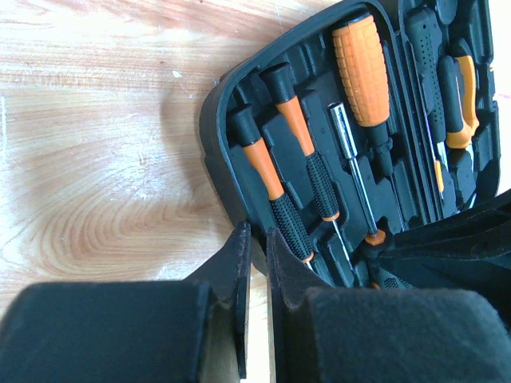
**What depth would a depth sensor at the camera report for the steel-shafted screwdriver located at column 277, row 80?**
I'd estimate 0.148 meters.

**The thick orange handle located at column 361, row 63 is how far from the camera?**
It's roughly 0.174 meters from the lens.

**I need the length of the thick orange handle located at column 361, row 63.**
About 0.062 meters.

